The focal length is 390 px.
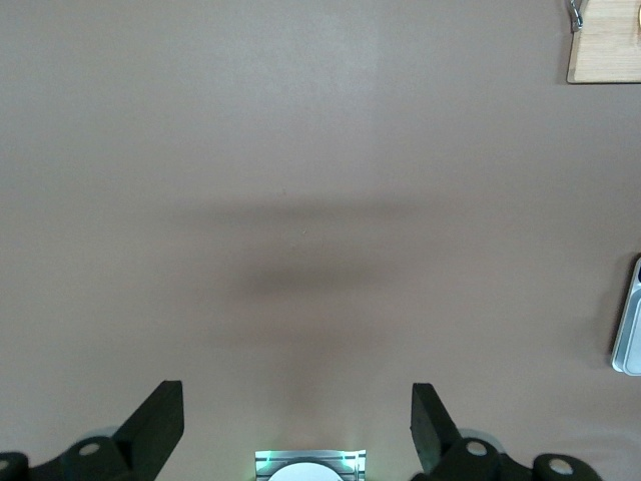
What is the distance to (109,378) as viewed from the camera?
62.0cm

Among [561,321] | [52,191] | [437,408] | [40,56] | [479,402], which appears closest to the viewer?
[437,408]

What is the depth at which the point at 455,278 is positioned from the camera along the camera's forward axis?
58.3 cm

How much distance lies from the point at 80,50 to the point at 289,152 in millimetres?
282

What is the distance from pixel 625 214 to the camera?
0.560 m

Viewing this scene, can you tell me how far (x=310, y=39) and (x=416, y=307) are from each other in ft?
1.316

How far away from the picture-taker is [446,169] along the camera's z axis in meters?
0.532

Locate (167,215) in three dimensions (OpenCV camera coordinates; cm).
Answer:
(-21.8, -4.0, 54.0)

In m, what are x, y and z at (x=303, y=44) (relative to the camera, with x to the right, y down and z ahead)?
(-0.024, -0.248, 0.478)

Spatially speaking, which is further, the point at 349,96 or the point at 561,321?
the point at 561,321

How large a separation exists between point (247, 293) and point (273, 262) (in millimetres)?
64

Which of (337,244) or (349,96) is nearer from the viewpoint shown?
(349,96)

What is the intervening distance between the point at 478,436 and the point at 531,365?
0.161 meters

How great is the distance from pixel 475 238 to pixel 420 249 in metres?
0.081

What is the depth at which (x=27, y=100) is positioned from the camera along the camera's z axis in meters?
0.489

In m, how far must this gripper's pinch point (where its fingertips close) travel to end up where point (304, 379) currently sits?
0.493

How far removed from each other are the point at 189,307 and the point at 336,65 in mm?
399

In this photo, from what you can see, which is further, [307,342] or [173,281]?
[307,342]

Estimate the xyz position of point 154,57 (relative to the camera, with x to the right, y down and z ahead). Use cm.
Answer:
(-20.9, -23.2, 47.7)

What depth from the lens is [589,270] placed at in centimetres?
58.5

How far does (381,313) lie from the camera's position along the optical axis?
0.597 meters

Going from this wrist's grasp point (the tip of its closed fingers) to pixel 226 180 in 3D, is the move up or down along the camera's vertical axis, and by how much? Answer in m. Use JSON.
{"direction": "up", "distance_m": 0.149}

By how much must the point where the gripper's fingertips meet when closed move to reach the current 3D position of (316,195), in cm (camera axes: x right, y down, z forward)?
(0.1, -13.0, 37.4)

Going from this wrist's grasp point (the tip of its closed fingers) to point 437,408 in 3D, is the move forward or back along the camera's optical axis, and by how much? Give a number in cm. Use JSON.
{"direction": "back", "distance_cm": 3.7}

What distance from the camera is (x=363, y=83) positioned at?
1.621ft

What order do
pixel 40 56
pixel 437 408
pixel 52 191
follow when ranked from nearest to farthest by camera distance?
pixel 437 408
pixel 40 56
pixel 52 191

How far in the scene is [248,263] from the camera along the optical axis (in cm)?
56.5
